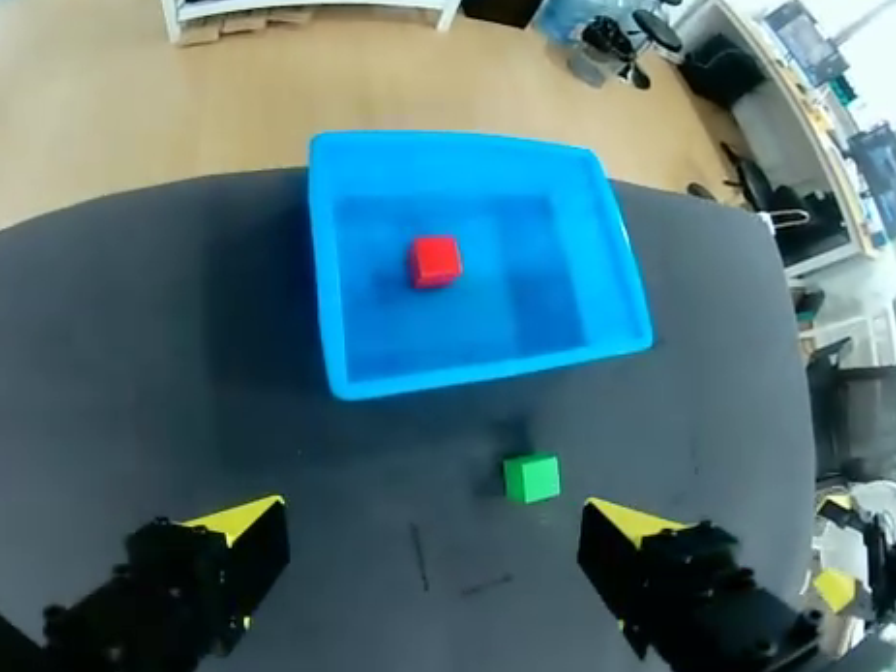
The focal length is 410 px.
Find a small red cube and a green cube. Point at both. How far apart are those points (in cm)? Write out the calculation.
Small red cube: pixel (434, 254), depth ≈ 27.1 cm
Green cube: pixel (533, 477), depth ≈ 26.7 cm
Difference across the image ≈ 16.7 cm
Depth difference = 27.1 − 26.7 = 0.4 cm
Straight-line distance = √(difference across the image² + depth difference²) = √(16.7² + 0.4²) = 16.7 cm
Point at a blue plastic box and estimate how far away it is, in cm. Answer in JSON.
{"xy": [550, 293], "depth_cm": 32.8}
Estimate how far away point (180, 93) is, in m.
0.981
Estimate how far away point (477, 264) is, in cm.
31.3
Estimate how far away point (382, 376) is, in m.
0.277
